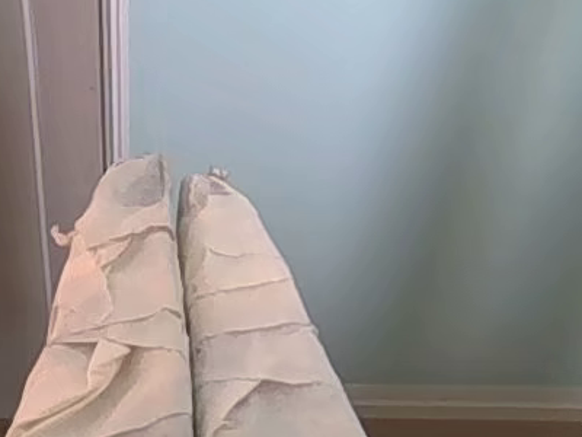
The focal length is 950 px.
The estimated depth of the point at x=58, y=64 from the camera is 24.8 inches.
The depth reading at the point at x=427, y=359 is 35.5 inches.
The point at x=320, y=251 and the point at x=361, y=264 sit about 1.5 inches from each other.
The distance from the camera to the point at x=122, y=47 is 25.2 inches.
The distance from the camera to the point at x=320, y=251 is 31.2 inches.
